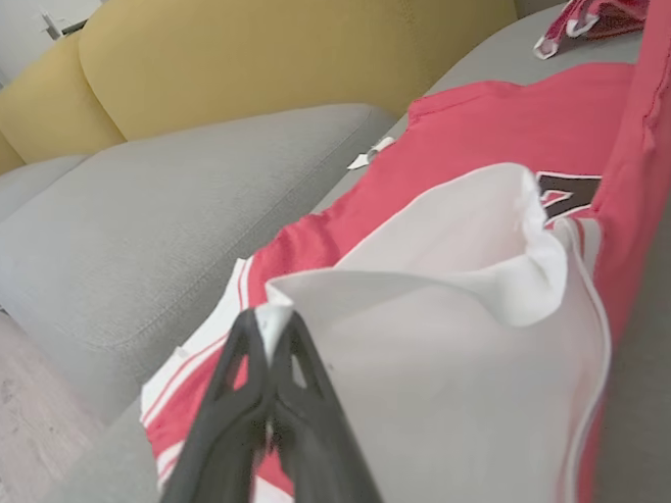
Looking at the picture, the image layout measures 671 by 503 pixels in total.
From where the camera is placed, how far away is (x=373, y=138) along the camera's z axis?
71.4cm

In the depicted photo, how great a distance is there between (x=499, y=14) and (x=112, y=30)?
0.886 meters

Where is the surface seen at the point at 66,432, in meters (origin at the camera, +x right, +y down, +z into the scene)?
(-0.575, 0.388, 0.978)

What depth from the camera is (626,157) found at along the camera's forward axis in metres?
0.259

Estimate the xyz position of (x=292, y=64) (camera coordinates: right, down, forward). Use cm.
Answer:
(-7.8, -32.9, 89.5)

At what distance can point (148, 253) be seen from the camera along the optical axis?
1.970 feet

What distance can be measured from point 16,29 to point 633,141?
2637 mm

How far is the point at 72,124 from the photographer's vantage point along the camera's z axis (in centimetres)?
166.0

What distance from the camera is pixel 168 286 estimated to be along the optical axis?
0.542 metres

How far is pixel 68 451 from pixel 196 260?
658 millimetres

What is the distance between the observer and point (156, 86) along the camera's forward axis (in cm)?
120.4

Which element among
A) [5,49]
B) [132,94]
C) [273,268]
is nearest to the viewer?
[273,268]

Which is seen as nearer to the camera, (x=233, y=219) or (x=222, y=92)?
(x=233, y=219)

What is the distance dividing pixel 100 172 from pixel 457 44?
2.551 ft

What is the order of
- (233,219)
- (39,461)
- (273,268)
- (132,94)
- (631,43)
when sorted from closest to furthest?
(273,268), (631,43), (233,219), (39,461), (132,94)

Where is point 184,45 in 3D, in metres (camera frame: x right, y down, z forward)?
(-0.318, -0.435, 1.037)

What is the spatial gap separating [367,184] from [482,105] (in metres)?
0.118

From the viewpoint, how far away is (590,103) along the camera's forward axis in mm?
379

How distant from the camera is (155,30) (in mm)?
1067

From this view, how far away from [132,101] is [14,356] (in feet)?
2.792

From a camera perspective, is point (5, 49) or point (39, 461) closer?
point (39, 461)

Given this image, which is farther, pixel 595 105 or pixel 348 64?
pixel 348 64

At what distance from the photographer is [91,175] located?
1.106 m
